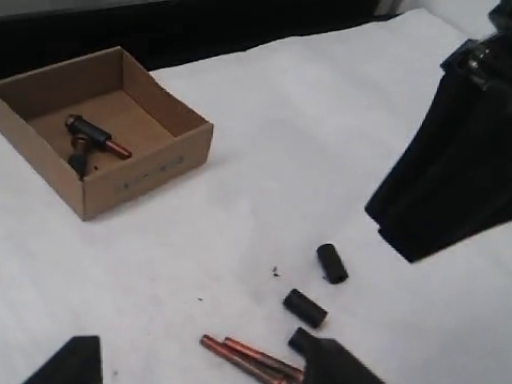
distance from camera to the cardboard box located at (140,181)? 48.0 cm
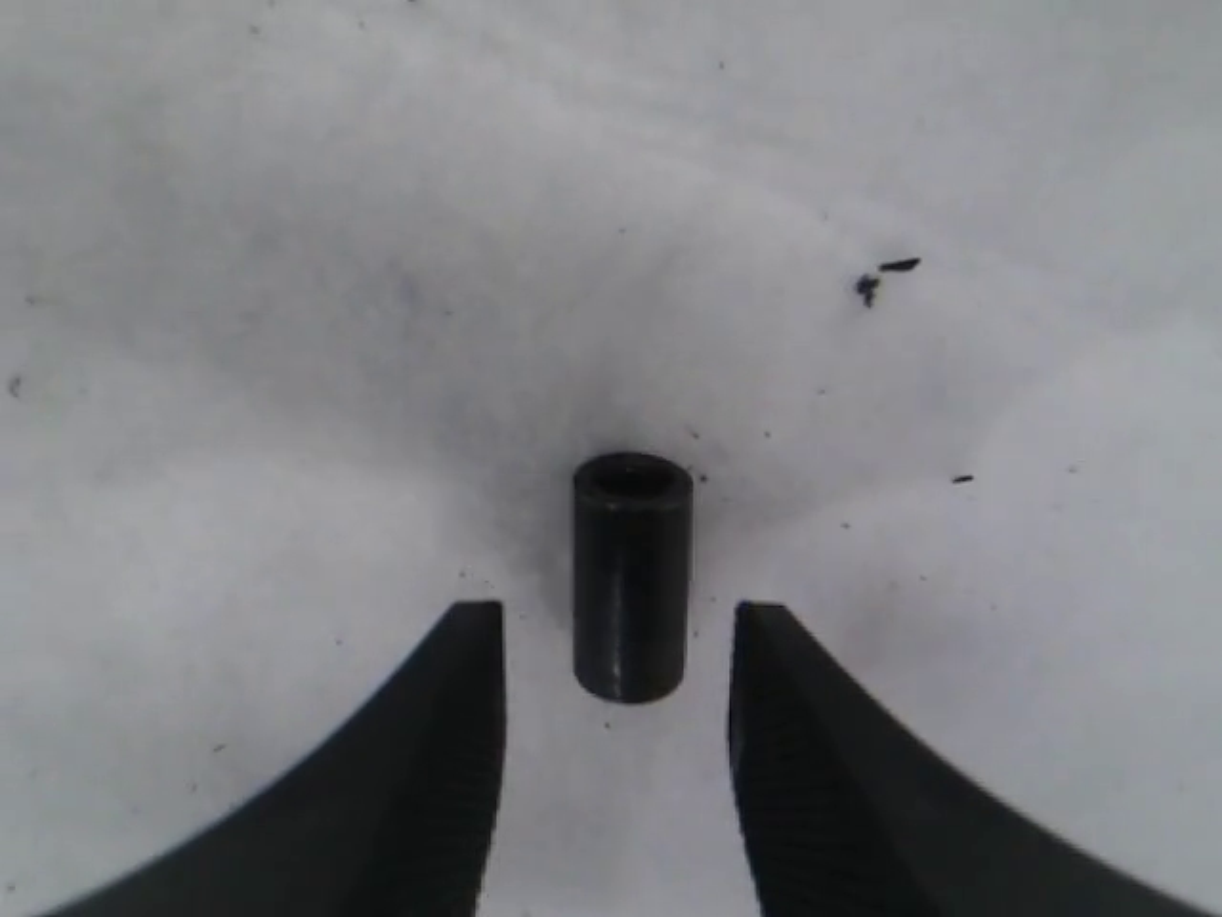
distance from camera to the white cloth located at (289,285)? 12.2 cm
